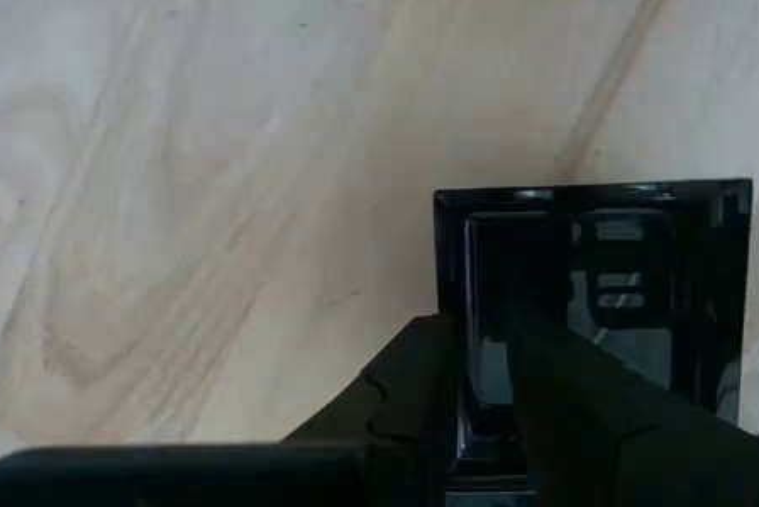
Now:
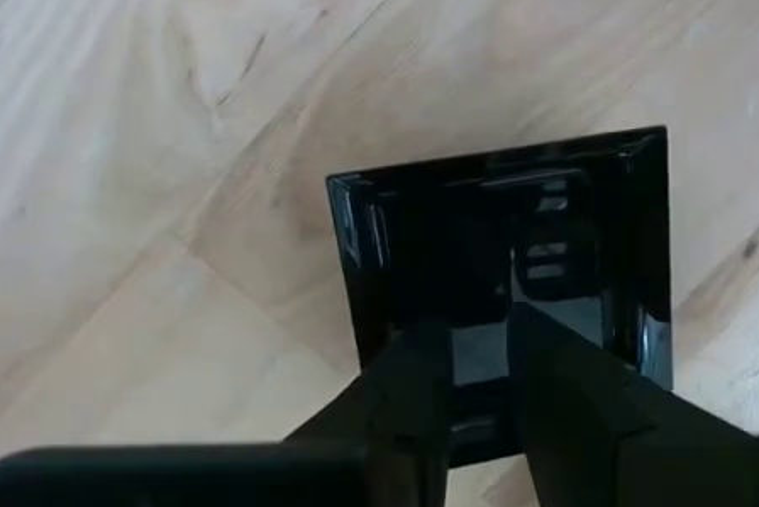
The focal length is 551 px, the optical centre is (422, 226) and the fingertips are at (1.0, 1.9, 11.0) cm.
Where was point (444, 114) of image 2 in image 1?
[158, 247]
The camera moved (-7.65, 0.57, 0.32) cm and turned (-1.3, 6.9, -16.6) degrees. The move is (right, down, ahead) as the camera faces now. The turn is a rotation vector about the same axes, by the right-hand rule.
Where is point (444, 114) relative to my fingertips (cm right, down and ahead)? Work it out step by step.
Same point in image 1: (158, 247)
Lens distortion: small
With the camera's turn undone = (158, 247) rotated by (1.3, -6.9, 16.6) degrees = (79, 144)
Disparity in x = 79 − 444 = -365 px
Pixels from centre = 79 − 422 = -343 px
Depth = (focal length × move right − pixels from centre × move ahead) ÷ disparity = (551 × (-7.65) − (-343) × 0.32) ÷ (-365) = (-4215.15 − (-109.76)) ÷ (-365) = -4105.39 ÷ (-365) = 11.2 cm
Right of the camera = (x − centre x) × depth ÷ focal length = (444 − 422) × 11.2 ÷ 551 = 0.4 cm
Down from the camera = (y − centre y) × depth ÷ focal length = (114 − 226) × 11.2 ÷ 551 = -2.3 cm
Offset = (right, down, depth) − fingertips = (0.4, -2.3, 11.2) − (1.0, 1.9, 11.0) = (-0.6, -4.2, 0.2) cm
Is that point where the fingertips would close? no
